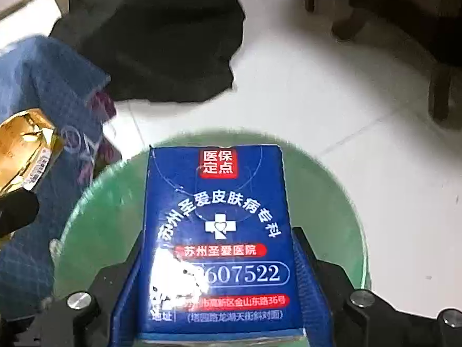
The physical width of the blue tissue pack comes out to 2 in.
